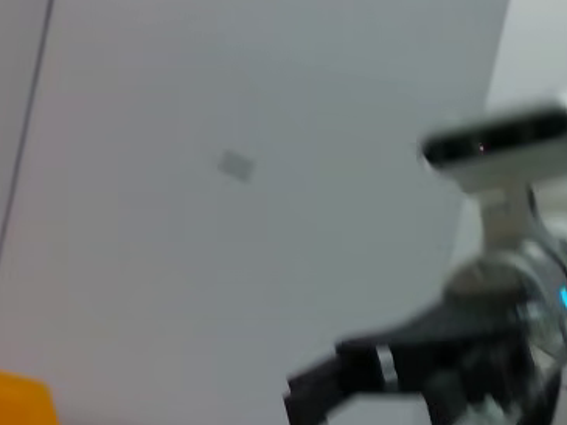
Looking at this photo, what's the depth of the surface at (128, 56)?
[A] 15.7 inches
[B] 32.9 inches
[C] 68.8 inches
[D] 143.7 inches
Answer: [B]
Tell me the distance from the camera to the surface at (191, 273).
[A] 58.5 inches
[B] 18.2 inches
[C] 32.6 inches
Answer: [C]
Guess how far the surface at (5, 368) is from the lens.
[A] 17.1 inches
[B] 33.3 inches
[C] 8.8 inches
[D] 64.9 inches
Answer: [B]
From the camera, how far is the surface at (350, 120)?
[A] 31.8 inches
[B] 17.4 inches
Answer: [A]
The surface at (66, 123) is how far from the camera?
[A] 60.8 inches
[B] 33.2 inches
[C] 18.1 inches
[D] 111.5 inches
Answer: [B]
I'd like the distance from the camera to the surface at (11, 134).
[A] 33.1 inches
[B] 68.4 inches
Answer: [A]
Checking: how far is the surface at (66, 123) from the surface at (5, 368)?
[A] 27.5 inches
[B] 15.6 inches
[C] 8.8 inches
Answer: [C]
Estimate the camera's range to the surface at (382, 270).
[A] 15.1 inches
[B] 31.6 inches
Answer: [B]
